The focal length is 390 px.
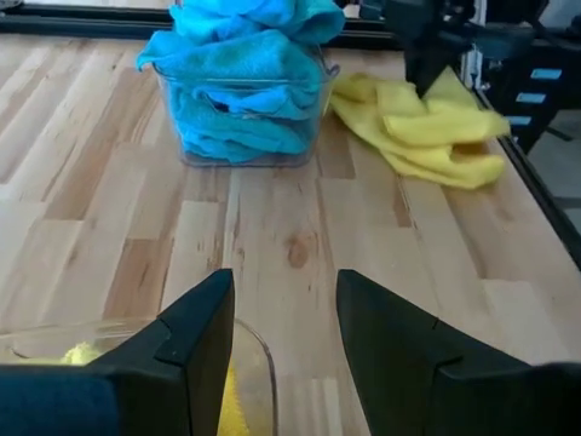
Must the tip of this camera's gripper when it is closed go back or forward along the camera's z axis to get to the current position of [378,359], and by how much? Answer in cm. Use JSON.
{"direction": "back", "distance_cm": 3.0}

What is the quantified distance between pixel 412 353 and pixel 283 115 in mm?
327

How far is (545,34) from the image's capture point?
68.0 centimetres

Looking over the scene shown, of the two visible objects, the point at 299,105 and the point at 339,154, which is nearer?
the point at 299,105

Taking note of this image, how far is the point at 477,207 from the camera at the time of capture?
1.354 ft

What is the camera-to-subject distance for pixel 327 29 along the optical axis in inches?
17.44

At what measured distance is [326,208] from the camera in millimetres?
391

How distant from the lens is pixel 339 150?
1.489 ft

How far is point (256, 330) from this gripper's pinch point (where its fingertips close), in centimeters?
20.0

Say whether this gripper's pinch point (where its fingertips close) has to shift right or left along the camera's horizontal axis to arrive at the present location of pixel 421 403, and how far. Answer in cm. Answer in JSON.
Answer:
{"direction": "right", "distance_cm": 2.1}

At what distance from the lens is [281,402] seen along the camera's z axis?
0.26 meters

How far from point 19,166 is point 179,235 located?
7.86 inches

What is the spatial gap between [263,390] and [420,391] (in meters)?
0.23

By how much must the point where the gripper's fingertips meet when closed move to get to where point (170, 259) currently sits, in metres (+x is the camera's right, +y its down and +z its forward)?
(-0.104, 0.016, 0.221)

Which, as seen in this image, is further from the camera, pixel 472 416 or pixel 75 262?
pixel 75 262

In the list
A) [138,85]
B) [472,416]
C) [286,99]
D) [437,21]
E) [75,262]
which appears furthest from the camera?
[138,85]

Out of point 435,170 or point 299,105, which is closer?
point 299,105

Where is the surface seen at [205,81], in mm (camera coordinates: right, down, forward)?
(-77, -123, 348)

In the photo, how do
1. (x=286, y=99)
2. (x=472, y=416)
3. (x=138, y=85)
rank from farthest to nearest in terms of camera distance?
(x=138, y=85) → (x=286, y=99) → (x=472, y=416)

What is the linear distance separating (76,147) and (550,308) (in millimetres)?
481

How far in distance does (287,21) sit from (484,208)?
270 mm

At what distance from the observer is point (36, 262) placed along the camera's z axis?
1.026ft

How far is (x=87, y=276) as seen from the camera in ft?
1.01

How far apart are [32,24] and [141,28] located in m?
0.17

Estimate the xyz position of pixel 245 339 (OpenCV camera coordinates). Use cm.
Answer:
(-3.4, 9.1, 29.0)

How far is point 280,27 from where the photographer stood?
0.38 m

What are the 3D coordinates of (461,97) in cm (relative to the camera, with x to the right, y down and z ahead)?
(20.1, -14.2, 48.3)
